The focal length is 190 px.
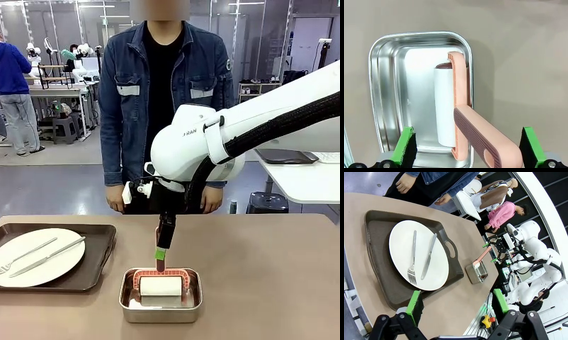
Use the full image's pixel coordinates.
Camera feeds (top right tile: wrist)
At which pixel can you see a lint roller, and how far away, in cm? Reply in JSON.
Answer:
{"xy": [444, 107], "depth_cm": 21.9}

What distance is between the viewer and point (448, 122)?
0.722ft

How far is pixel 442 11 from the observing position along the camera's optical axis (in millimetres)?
247

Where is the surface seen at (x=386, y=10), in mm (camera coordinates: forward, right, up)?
(258, -107, 111)

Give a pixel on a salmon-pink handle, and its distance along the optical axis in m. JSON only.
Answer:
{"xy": [484, 143], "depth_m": 0.122}

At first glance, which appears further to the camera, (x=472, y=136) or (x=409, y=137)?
(x=472, y=136)

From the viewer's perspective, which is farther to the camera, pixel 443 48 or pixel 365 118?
pixel 365 118

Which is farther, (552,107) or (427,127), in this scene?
(427,127)

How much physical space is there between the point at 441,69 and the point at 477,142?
10.4cm

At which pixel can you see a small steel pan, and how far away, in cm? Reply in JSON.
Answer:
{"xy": [383, 66], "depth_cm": 24.1}

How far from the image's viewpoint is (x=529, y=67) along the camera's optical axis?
0.798ft

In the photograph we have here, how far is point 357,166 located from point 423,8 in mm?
223

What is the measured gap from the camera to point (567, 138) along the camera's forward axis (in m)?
0.252

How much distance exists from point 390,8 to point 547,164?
0.908 feet

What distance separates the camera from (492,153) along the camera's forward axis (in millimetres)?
110

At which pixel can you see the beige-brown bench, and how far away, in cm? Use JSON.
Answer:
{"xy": [553, 60], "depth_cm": 23.6}

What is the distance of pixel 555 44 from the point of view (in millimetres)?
232

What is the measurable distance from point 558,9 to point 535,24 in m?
0.044

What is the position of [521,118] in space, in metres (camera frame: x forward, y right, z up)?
(0.257, 0.095, -0.051)

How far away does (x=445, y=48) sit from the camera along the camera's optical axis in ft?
0.828

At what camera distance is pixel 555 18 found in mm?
226
